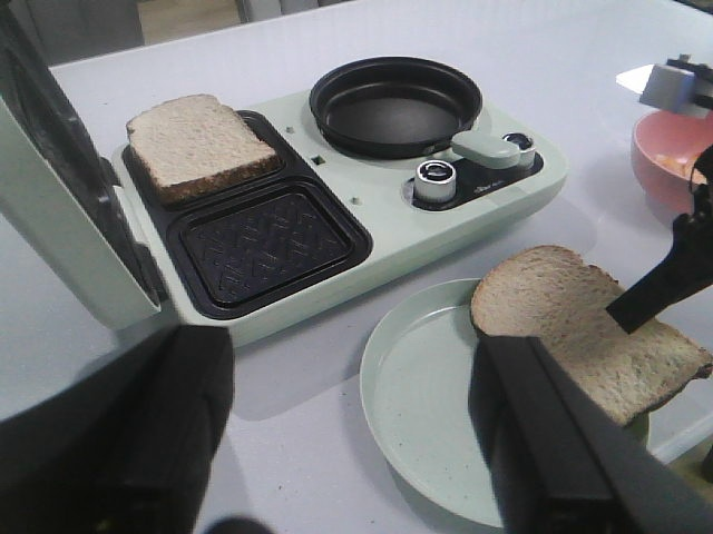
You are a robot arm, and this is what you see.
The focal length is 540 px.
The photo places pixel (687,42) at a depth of 77.5 cm.
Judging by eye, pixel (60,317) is 44.2 cm from the camera.
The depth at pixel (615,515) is 7.1 cm.
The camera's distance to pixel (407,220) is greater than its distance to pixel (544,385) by 33.5 cm.
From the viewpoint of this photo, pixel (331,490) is 33.7 cm away.
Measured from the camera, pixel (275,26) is 85.7 cm away.
